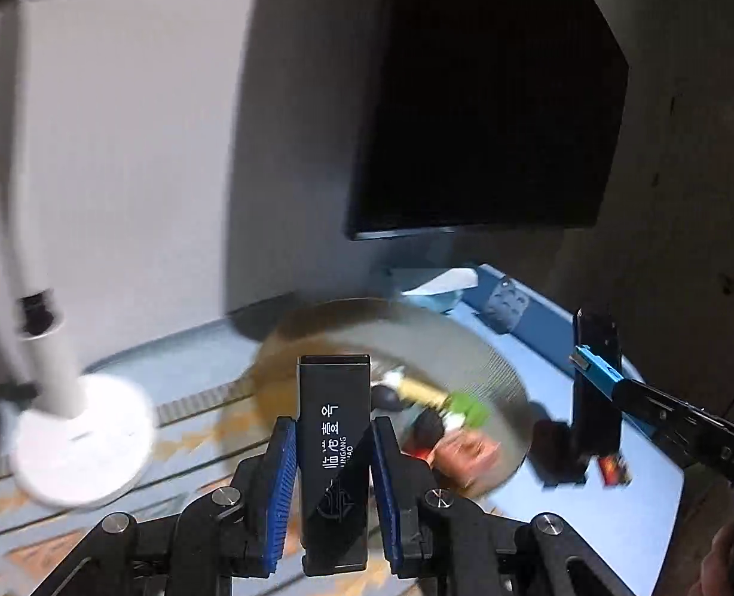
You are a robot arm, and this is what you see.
The camera's distance to the point at (339, 377) comes out to twelve centimetres.
Of the point at (615, 229) and the round shallow bowl at (472, 345), the shallower in depth is the round shallow bowl at (472, 345).
The z-distance from the camera to the black upright case at (596, 400) is thirty-three centimetres.
The distance between the lens and the point at (549, 364) is fifty-four centimetres.
Comparing how far the point at (166, 528) and the point at (576, 275) are from the camera, the nearer is the point at (166, 528).
Given the point at (302, 247) and the point at (297, 458), the farther one from the lens is the point at (302, 247).
